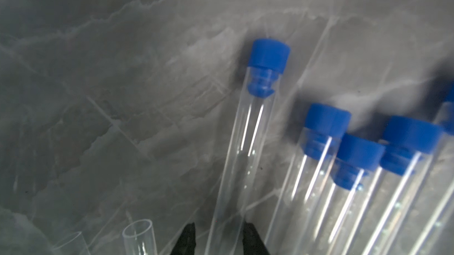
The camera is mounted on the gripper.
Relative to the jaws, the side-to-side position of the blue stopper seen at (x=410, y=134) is 7 cm to the right.
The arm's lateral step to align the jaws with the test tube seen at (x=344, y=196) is 5 cm to the right.
